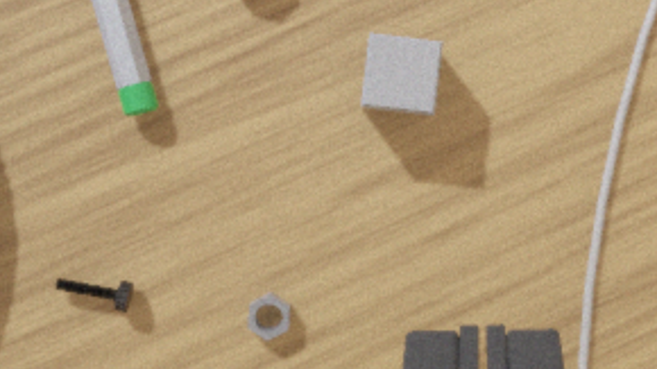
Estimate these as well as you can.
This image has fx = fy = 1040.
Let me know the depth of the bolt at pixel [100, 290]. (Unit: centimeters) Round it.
Around 35 centimeters
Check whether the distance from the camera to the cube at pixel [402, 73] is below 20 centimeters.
No
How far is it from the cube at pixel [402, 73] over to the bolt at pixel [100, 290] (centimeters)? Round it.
Around 12 centimeters
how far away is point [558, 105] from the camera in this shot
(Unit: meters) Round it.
Around 0.35 meters
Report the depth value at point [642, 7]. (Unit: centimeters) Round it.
Around 34 centimeters
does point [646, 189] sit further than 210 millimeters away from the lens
Yes
